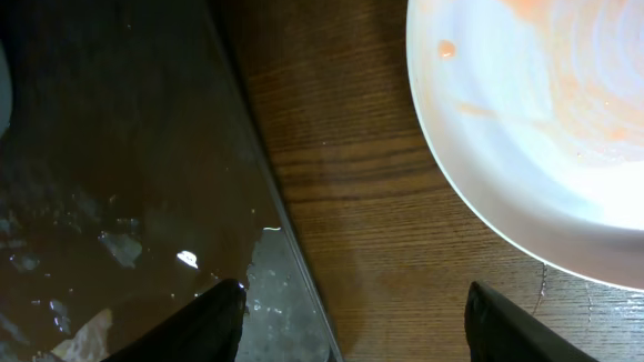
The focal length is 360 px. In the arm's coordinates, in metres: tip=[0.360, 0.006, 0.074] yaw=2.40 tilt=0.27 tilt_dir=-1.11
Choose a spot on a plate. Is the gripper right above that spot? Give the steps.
Plate: pixel (559, 52)
Where the gripper would land: (395, 185)
Error right in the image ≈ 0.057 m
Error up in the image ≈ 0.060 m
Image right, in the arm's axes = (cos(yaw), sin(yaw)) = (cos(2.40), sin(2.40)) = (-0.737, 0.675)
Image up, in the arm's axes = (-sin(yaw), cos(yaw)) = (-0.675, -0.737)
Move = error right × image right + error up × image up = 0.057 × (-0.737, 0.675) + 0.060 × (-0.675, -0.737) = (-0.083, -0.006) m
New position = tip + move = (0.360, 0.006) + (-0.083, -0.006) = (0.277, 0.000) m
Distance to move = √((-0.083)² + (-0.006)²) = 0.083 m
Lined up (within 0.02 m)? 0.083 ≥ 0.02, so no
